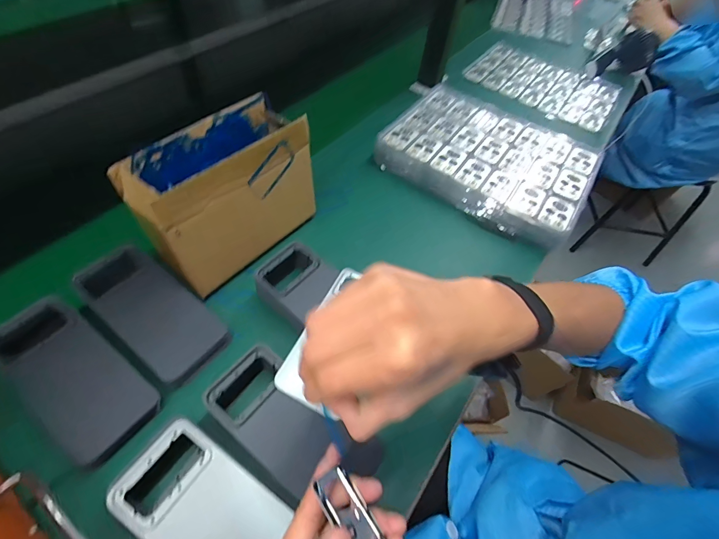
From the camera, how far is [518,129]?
62.3 centimetres

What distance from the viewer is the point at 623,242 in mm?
1404

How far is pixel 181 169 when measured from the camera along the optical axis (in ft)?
1.275

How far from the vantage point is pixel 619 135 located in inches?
47.00

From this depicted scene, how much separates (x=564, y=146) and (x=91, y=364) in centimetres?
70.8

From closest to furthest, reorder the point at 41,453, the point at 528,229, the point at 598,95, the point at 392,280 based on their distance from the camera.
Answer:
the point at 392,280, the point at 41,453, the point at 528,229, the point at 598,95

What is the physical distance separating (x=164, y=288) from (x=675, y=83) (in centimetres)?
133.6

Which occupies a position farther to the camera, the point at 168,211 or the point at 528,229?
the point at 528,229

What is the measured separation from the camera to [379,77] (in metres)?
0.767

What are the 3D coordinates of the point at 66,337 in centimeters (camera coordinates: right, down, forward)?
(-28.9, 6.7, 35.5)

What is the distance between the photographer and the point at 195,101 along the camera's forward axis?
1.371 metres

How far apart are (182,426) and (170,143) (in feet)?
0.896

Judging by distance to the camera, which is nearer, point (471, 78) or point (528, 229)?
point (528, 229)

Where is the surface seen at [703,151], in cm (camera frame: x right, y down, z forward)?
(106.8, -36.5, 111.3)

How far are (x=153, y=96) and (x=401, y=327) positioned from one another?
1.450 meters

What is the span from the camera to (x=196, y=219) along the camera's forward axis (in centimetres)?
35.5

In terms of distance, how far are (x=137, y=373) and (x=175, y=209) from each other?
0.165 meters

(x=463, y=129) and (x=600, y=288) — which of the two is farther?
(x=463, y=129)

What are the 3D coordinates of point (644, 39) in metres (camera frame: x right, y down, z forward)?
(0.624, -0.504, 0.786)

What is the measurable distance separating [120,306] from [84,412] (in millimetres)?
102

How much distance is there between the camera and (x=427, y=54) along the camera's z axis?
0.702 metres

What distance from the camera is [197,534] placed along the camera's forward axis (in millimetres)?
273

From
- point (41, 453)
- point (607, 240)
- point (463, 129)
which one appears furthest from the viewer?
point (607, 240)
